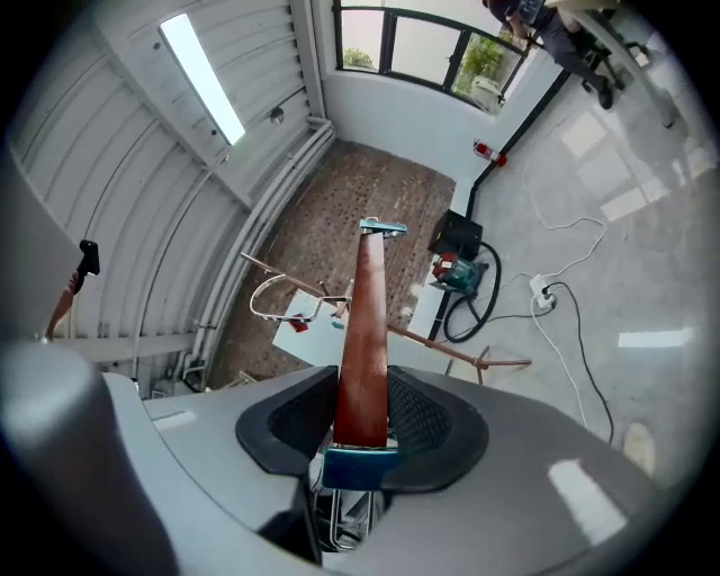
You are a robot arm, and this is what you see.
- farthest of the point at [417, 288] and the point at [456, 275]: point at [417, 288]
- the point at [414, 278] observed depth (m): 2.0
- the point at [271, 191] range from camera (m): 1.8
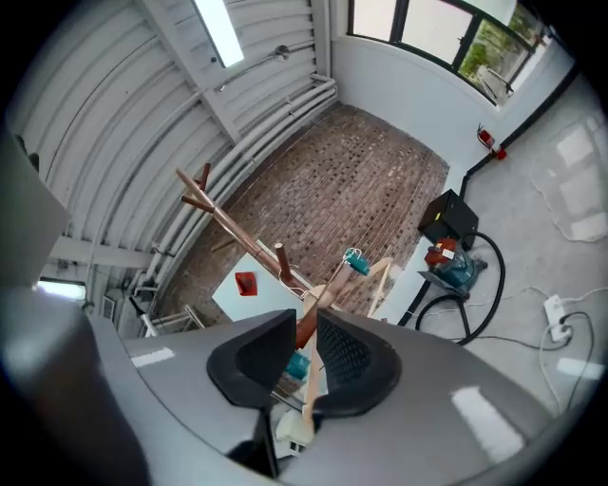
- farthest of the point at [384, 289] and the point at [390, 158]: point at [390, 158]
- the stand at pixel [234, 233] observed depth (m): 0.3
- the point at [221, 208] range from camera (m): 1.7
